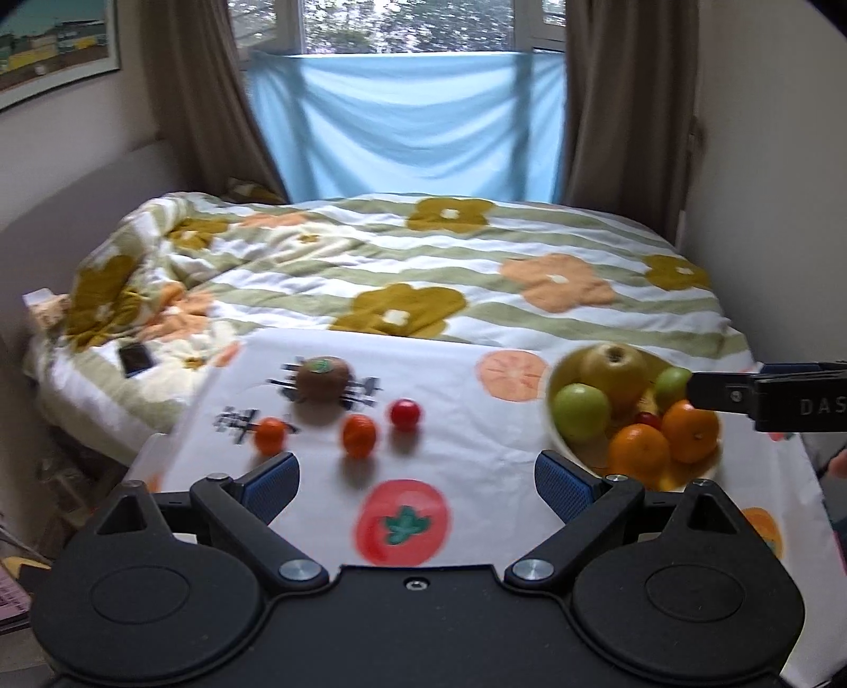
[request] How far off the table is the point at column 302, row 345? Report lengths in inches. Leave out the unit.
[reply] 0.0
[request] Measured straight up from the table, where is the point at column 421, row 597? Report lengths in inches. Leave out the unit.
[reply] 9.3
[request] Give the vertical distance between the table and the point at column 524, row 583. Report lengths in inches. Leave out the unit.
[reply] 9.3
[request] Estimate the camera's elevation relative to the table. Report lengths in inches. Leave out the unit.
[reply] 11.9
